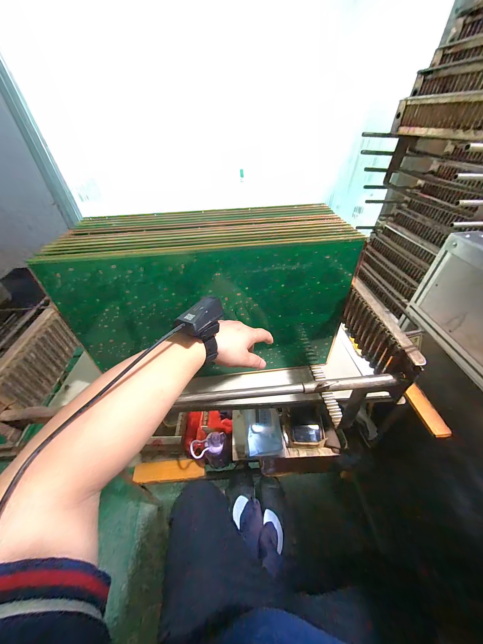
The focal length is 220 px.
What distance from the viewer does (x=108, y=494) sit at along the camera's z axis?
99.0 centimetres

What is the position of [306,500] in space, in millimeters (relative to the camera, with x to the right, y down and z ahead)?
(293, 808, 1017)

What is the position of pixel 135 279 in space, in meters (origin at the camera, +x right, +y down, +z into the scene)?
(-0.168, -0.067, 0.353)

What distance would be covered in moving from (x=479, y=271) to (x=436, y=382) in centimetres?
28.1

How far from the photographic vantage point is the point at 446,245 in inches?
18.37

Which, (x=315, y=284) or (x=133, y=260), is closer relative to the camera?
(x=133, y=260)

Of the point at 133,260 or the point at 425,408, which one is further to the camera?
the point at 425,408

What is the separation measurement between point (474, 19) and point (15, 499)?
1.192 metres

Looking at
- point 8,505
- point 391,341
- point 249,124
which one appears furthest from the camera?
point 249,124

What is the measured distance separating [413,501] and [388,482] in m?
0.070

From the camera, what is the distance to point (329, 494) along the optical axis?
101.8 cm

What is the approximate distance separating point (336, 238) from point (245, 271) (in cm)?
15.0

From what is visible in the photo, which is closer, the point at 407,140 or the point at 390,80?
the point at 407,140

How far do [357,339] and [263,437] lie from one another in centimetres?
36.6

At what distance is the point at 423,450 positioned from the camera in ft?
1.938

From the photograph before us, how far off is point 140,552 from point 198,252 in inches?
48.95

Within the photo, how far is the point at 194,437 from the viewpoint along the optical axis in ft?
2.828

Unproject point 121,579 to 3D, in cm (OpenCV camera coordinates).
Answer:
(-46.5, 99.9, 87.1)

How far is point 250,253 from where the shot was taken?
34.4cm

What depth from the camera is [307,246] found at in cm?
34.4

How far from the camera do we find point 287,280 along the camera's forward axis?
1.240 ft

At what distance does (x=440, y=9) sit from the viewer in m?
1.001

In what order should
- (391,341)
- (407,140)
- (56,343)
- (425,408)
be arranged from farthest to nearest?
(407,140) > (425,408) > (56,343) > (391,341)
